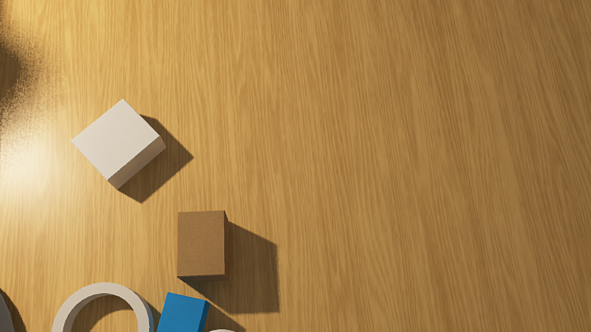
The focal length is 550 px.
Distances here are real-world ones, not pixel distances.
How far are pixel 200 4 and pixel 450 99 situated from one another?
1.120 ft

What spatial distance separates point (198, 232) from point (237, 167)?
108 millimetres

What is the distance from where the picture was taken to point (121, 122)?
0.618 m

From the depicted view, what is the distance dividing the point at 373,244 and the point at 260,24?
1.028ft

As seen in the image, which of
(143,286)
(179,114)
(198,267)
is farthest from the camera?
(179,114)

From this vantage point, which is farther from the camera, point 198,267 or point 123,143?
point 123,143

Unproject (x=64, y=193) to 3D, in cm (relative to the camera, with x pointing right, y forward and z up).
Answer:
(-26.4, 63.0, -3.1)

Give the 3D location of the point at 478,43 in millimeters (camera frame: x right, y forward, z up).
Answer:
(236, 712, 159)

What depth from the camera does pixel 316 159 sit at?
0.654 m

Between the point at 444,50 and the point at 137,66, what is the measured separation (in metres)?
0.389

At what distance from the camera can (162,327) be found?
0.551 metres

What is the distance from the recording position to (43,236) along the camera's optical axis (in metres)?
0.614

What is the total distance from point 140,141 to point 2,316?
0.229 meters

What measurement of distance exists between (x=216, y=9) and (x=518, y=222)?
456 mm

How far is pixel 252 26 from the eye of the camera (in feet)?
2.318

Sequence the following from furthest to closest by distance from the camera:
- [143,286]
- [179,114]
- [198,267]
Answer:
[179,114] → [143,286] → [198,267]

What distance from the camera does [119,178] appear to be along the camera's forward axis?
0.617 meters

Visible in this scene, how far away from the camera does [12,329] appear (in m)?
0.566

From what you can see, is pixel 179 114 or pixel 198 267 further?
pixel 179 114

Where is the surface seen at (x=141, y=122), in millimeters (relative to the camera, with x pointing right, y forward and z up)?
(-173, 618, 48)

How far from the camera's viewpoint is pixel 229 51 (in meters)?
0.694

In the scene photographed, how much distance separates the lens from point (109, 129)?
614 millimetres
